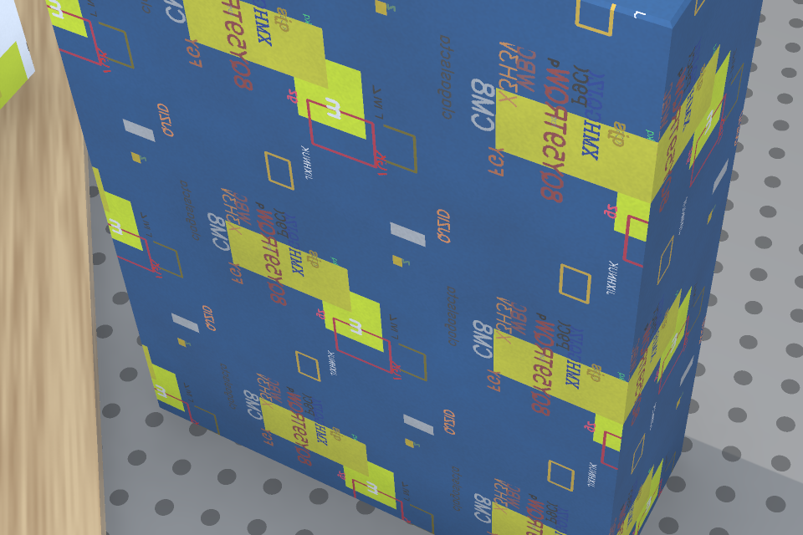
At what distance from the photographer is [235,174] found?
1.167 ft

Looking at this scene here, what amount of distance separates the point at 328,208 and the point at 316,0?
6.2cm

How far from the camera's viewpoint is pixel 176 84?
0.34m

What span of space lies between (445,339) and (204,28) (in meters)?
0.10

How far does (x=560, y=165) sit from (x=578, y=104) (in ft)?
0.06

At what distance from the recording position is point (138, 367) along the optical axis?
1.572ft

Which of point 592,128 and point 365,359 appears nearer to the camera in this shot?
point 592,128

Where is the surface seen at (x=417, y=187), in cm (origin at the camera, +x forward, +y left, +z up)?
(32.4, -0.4, 1.7)

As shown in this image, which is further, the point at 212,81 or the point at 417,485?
the point at 417,485

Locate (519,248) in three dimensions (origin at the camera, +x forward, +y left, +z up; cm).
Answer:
(32.1, -2.5, 0.4)

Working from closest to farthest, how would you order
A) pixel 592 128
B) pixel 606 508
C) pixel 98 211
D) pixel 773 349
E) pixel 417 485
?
1. pixel 592 128
2. pixel 606 508
3. pixel 417 485
4. pixel 773 349
5. pixel 98 211

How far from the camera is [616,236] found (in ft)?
0.99

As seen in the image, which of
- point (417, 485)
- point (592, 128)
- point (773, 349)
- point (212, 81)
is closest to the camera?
point (592, 128)

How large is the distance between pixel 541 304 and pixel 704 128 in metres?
0.05

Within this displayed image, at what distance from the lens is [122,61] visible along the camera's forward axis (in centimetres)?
34.7

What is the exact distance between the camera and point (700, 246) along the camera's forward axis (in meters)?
0.35

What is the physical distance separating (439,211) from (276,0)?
5.8 centimetres

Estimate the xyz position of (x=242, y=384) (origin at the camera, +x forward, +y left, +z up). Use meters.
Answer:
(0.429, 0.046, -0.034)

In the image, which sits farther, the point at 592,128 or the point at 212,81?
the point at 212,81

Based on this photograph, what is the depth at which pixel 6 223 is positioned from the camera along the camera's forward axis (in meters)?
0.51

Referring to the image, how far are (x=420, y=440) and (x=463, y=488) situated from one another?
1.9 centimetres

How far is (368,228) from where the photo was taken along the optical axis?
0.34m

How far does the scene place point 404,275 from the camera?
349 millimetres
